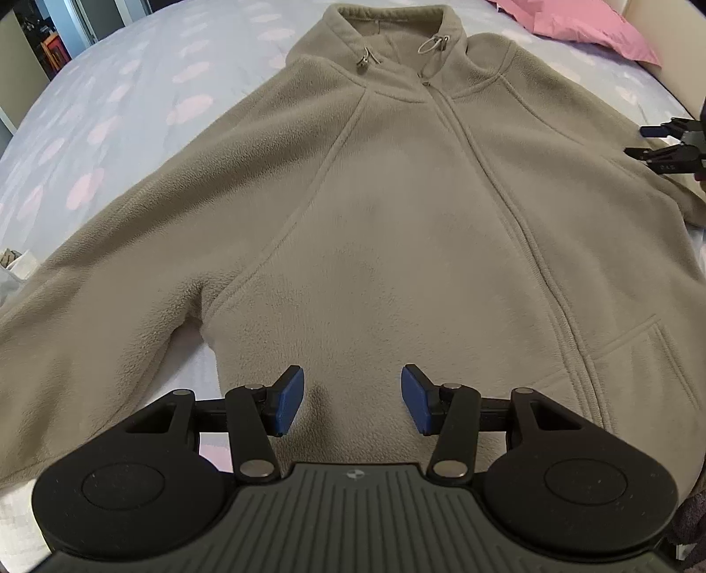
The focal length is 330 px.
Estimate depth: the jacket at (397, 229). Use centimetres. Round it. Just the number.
24
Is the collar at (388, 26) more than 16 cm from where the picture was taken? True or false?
True.
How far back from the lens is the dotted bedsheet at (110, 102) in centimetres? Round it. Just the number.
41
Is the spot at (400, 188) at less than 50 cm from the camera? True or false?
True.
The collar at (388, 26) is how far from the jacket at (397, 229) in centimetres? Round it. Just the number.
38
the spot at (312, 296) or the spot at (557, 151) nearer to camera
spot at (312, 296)
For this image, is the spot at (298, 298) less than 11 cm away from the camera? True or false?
False.
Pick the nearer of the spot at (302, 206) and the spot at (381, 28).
spot at (302, 206)
